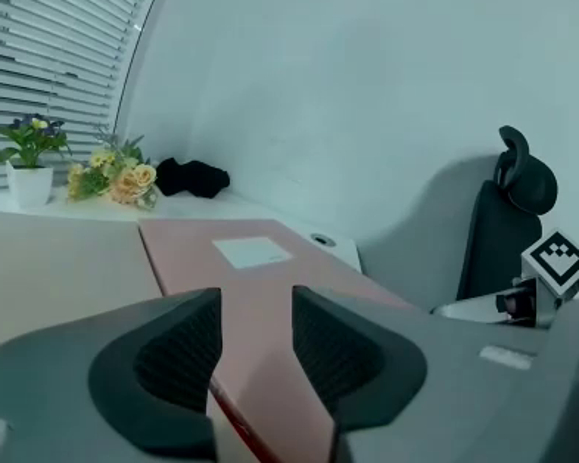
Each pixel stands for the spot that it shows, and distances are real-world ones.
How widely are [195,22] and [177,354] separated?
2.426 ft

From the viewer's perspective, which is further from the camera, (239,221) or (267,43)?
(267,43)

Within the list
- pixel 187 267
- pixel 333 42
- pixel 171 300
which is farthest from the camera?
pixel 333 42

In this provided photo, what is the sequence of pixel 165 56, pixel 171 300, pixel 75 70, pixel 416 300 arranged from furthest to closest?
pixel 416 300
pixel 165 56
pixel 75 70
pixel 171 300

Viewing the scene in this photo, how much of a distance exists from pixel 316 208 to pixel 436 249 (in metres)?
0.38

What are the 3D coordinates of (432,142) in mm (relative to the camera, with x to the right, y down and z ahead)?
(403, -225, 532)

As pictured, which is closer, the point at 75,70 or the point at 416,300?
the point at 75,70

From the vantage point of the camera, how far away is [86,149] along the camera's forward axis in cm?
36.2

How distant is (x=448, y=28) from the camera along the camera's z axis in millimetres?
405

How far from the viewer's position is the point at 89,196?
0.33m

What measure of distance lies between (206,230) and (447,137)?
648 millimetres

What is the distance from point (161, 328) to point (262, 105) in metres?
0.66

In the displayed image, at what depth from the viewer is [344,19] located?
45.9 centimetres

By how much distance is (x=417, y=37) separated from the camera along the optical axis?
438 millimetres

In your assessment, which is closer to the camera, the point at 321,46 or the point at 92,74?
the point at 92,74

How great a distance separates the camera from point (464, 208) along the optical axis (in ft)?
1.85

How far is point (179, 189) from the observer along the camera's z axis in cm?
54.0

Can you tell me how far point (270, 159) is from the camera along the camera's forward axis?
0.64m

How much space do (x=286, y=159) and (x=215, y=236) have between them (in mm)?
430

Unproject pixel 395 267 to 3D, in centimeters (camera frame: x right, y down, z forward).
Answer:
(31.6, 11.6, 65.8)

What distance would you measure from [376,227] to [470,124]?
40.4cm

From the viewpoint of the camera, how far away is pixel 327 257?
317mm

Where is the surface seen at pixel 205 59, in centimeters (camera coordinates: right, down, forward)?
(-26.4, -53.5, 53.4)
